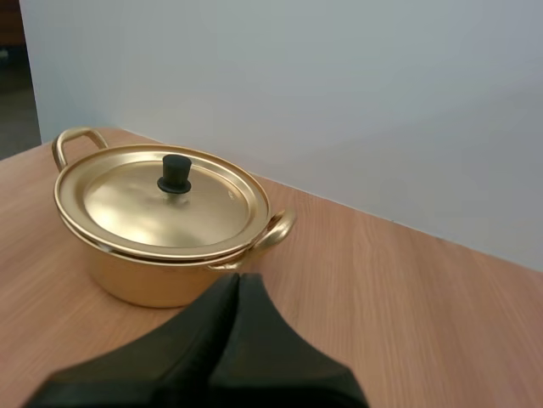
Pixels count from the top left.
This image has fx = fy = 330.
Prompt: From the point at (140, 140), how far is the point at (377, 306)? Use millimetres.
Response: roughly 405 mm

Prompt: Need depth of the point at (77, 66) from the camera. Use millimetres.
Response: 482 mm from the camera.

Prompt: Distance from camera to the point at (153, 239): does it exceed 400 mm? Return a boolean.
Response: False

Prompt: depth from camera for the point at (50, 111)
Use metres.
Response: Around 0.530 m.

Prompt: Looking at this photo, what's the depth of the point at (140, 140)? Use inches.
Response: Around 19.7 in.

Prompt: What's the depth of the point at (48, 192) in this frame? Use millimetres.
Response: That's 347 mm.

